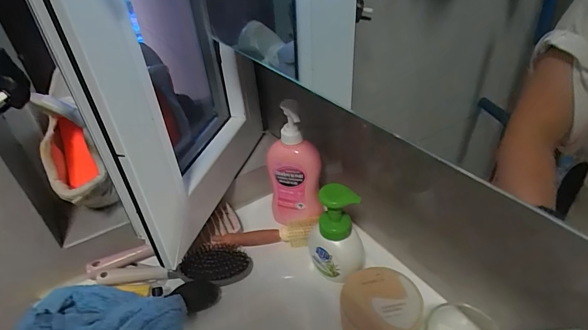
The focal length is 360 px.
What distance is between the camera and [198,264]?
558 mm

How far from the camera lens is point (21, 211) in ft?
1.678

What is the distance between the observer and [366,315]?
0.458 m

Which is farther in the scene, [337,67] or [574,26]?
[337,67]

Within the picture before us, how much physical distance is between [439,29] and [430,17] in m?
0.056

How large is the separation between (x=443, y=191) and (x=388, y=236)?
11.5 cm

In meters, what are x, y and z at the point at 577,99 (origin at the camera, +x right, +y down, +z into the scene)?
(0.360, -0.083, 0.463)

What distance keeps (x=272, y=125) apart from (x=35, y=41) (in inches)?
16.57

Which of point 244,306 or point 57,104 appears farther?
point 244,306

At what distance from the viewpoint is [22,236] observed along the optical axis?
0.526 meters

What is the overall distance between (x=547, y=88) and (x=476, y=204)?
0.589 feet

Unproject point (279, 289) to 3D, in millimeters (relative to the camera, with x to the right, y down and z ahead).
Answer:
(-23, 199, 579)

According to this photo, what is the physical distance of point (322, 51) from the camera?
21.42 inches

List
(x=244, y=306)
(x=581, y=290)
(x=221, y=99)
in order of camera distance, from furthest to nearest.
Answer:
(x=221, y=99) > (x=244, y=306) > (x=581, y=290)

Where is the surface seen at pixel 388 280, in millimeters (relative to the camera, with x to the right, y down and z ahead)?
(128, 158, 496)

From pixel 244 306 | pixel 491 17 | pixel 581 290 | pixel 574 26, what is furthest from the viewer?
pixel 491 17

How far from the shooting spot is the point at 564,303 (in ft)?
1.320

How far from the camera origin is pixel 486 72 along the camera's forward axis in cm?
104.0

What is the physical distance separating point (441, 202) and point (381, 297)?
0.183 metres

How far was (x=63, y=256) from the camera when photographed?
56.3 cm

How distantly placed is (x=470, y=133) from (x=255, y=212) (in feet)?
2.650

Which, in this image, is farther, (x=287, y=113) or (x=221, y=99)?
(x=221, y=99)

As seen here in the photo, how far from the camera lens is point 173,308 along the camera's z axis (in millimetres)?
483
